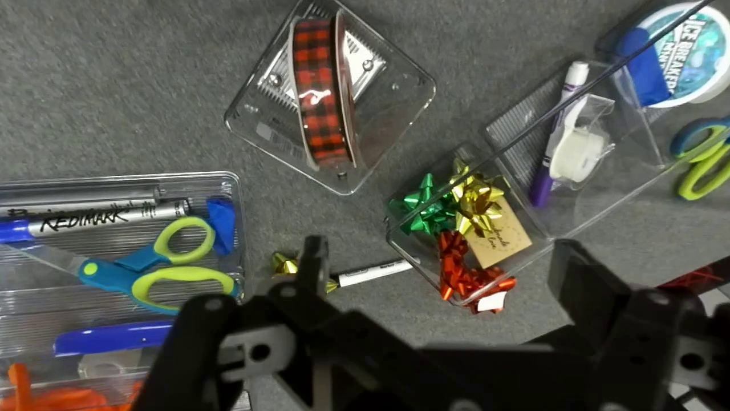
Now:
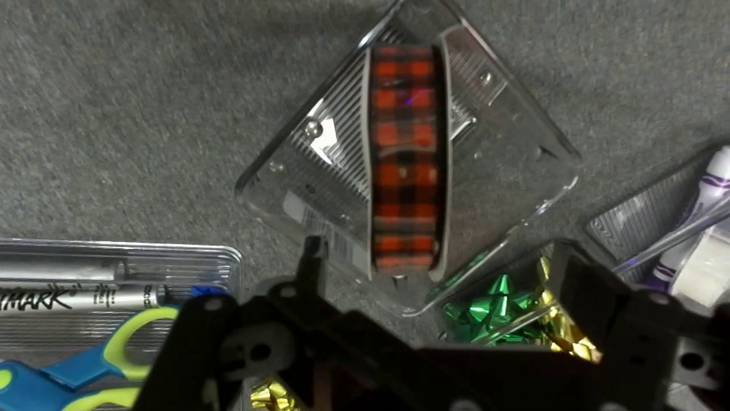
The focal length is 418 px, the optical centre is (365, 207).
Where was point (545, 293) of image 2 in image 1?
[452, 181]
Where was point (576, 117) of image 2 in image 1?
[461, 52]
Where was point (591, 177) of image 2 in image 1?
[482, 95]
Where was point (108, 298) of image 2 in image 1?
[151, 212]
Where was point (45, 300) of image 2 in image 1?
[110, 217]
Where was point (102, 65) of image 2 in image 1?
[126, 50]
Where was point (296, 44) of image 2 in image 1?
[254, 21]
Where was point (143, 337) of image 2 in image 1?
[178, 241]
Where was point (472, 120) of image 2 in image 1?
[383, 61]
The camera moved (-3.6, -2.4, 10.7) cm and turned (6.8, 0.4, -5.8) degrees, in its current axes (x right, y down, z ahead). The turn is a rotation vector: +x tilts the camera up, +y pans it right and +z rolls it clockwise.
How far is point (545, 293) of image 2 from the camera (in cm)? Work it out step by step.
In image 1: (452, 181)
Lens distortion: small
Without the rotation = (452, 181) rotated by (-6.8, -0.4, 5.8) degrees = (449, 239)
Parallax in x = 449 − 545 = -96 px
Pixels from centre = 449 − 365 = 84 px
Depth = (focal length × move right − pixels from centre × move ahead) / parallax = (418 × (-3.6) − 84 × 10.7) / (-96) = (-1504.8 − 898.8) / (-96) = -2403.6 / (-96) = 25.0 cm
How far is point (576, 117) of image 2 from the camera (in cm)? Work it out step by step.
In image 1: (461, 52)
Lens distortion: small
Without the rotation = (461, 52) rotated by (-6.8, -0.4, 5.8) degrees = (467, 116)
Parallax in x = 467 − 576 = -109 px
Pixels from centre = 467 − 365 = 102 px
Depth = (focal length × move right − pixels from centre × move ahead) / parallax = (418 × (-3.6) − 102 × 10.7) / (-109) = (-1504.8 − 1091.4) / (-109) = -2596.2 / (-109) = 23.8 cm
